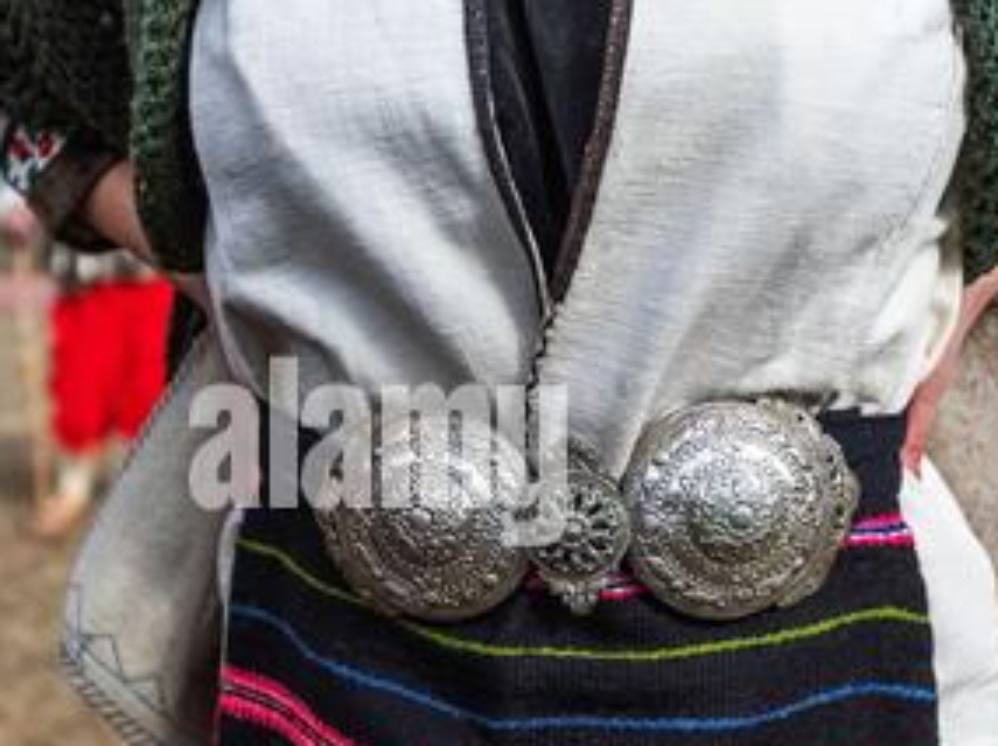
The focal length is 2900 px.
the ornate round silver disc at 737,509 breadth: 0.10 m
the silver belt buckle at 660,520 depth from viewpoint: 1.27 m
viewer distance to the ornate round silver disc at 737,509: 1.27 m
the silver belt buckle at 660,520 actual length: 0.23 m
